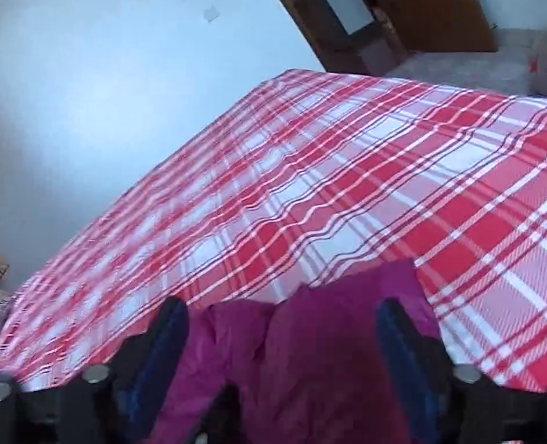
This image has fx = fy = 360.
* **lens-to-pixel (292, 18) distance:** 1.95 meters
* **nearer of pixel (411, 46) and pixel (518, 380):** pixel (518, 380)
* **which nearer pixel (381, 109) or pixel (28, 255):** pixel (381, 109)
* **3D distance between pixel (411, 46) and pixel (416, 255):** 2.81 meters
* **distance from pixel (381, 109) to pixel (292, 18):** 1.75 meters
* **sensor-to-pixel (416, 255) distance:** 0.29 meters
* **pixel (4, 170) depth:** 1.86 meters
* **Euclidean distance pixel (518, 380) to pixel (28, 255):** 2.72 meters
